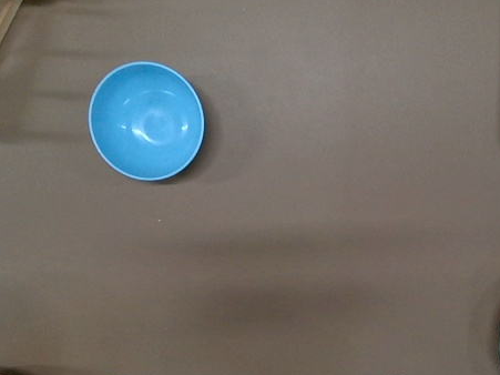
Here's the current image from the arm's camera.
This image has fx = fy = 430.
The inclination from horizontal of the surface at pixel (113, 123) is 35 degrees.
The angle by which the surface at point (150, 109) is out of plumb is 83 degrees.
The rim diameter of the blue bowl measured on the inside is 12.6 centimetres.
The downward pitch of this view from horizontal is 82 degrees.
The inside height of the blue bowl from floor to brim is 3.4 centimetres.
